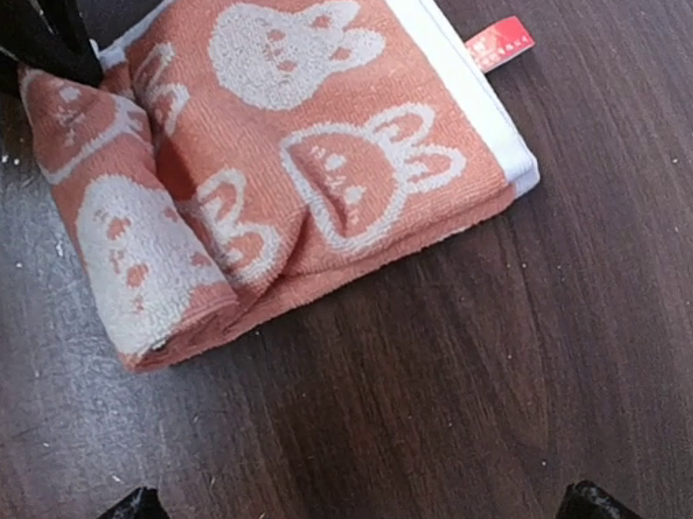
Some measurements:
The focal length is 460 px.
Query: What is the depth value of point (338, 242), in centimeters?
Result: 14.5
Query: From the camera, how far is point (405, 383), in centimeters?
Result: 16.2
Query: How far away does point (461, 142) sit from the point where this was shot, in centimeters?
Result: 15.4
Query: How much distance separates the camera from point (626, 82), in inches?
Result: 7.8
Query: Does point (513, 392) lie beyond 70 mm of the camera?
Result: Yep.
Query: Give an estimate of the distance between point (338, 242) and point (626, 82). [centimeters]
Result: 18.0
